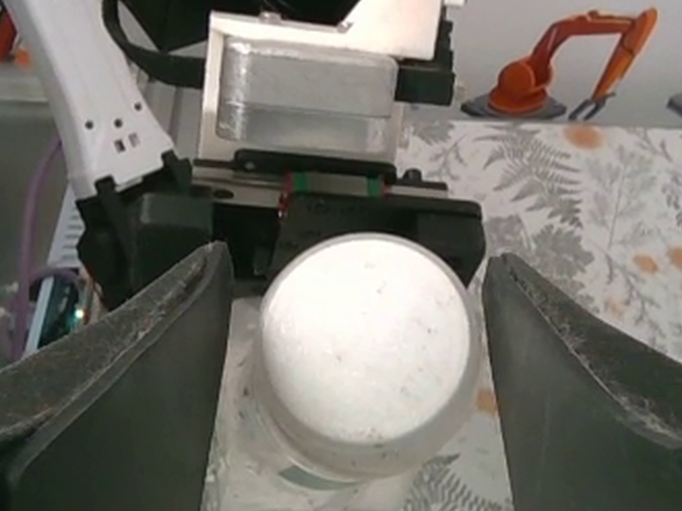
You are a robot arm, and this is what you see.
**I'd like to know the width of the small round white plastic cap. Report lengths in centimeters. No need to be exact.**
4 cm.

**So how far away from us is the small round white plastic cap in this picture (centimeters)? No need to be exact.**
13 cm.

